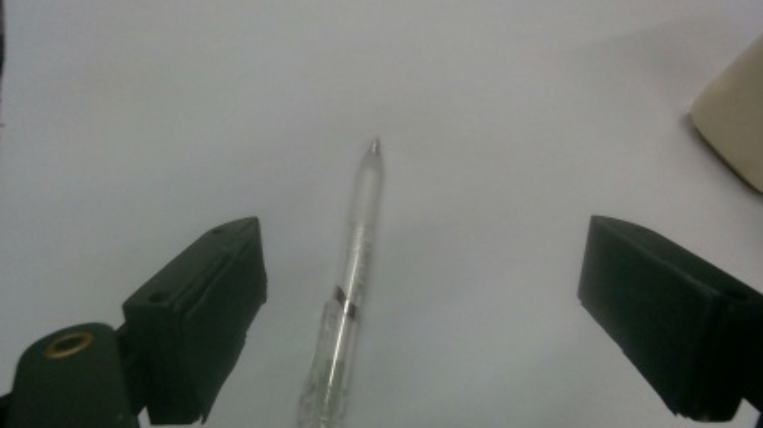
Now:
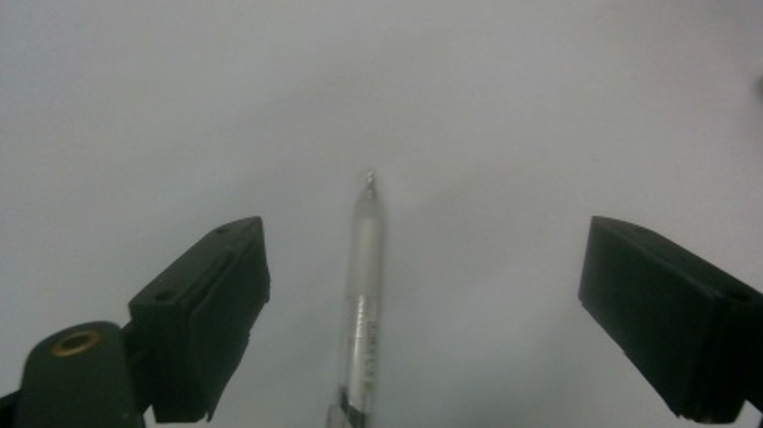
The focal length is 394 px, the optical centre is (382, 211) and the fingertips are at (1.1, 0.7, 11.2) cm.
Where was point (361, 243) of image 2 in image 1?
[361, 195]
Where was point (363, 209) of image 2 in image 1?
[366, 164]
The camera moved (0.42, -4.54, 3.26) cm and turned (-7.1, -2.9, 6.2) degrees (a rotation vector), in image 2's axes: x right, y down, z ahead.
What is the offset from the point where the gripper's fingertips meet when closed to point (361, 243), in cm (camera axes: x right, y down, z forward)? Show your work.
In image 1: (361, 195)
Lens distortion: small
Without the rotation = (361, 195) rotated by (7.1, 2.9, -6.2) degrees = (377, 147)
Disparity in y = 147 - 243 = -96 px
Pixels from centre = 147 - 211 = -64 px
Depth = (focal length * move down - pixels from centre * move ahead) / disparity = (394 * (-4.54) - (-64) * 3.26) / (-96) = (-1788.76 - (-208.64)) / (-96) = -1580.12 / (-96) = 16.5 cm
Right of the camera = (x - centre x) * depth / focal length = (361 - 382) * 16.5 / 394 = -0.9 cm
Down from the camera = (y - centre y) * depth / focal length = (243 - 211) * 16.5 / 394 = 1.3 cm
Offset = (right, down, depth) - fingertips = (-0.9, 1.3, 16.5) - (1.1, 0.7, 11.2) = (-2.0, 0.6, 5.3) cm
Is that point where the fingertips would close? no
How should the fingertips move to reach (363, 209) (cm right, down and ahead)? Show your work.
In image 1: (366, 164)
Lens distortion: small
Without the rotation = (366, 164) rotated by (7.1, 2.9, -6.2) degrees = (378, 115)
Disparity in y = 115 - 209 = -94 px
Pixels from centre = 115 - 211 = -96 px
Depth = (focal length * move down - pixels from centre * move ahead) / disparity = (394 * (-4.54) - (-96) * 3.26) / (-94) = (-1788.76 - (-312.96)) / (-94) = -1475.8 / (-94) = 15.7 cm
Right of the camera = (x - centre x) * depth / focal length = (363 - 382) * 15.7 / 394 = -0.8 cm
Down from the camera = (y - centre y) * depth / focal length = (209 - 211) * 15.7 / 394 = -0.1 cm
Offset = (right, down, depth) - fingertips = (-0.8, -0.1, 15.7) - (1.1, 0.7, 11.2) = (-1.9, -0.8, 4.5) cm
Is that point where the fingertips would close? no
